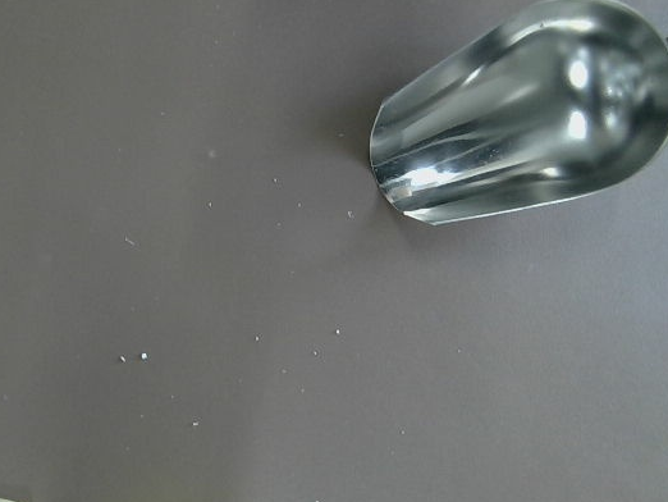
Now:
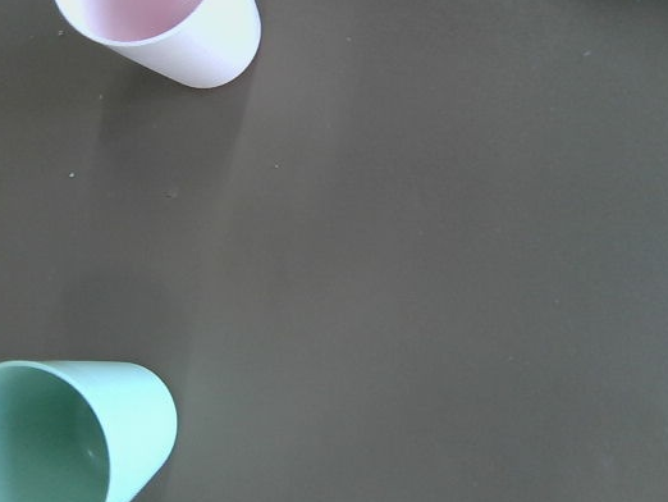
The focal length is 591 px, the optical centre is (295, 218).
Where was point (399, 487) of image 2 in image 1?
out of view
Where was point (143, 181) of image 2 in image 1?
out of view
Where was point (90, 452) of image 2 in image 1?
out of view
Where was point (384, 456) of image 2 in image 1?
out of view
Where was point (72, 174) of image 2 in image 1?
out of view
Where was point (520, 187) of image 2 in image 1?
out of view
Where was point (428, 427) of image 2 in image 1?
out of view
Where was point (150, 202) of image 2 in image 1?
out of view
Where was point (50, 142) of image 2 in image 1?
out of view
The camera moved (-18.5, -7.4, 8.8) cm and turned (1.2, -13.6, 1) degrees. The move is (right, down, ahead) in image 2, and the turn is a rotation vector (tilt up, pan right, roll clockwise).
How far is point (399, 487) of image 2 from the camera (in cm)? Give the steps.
Same point in image 1: out of view, so can't triangulate
Estimated depth ~ 26.4 cm
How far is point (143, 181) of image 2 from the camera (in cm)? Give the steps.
Same point in image 1: out of view, so can't triangulate
Estimated depth ~ 30.9 cm
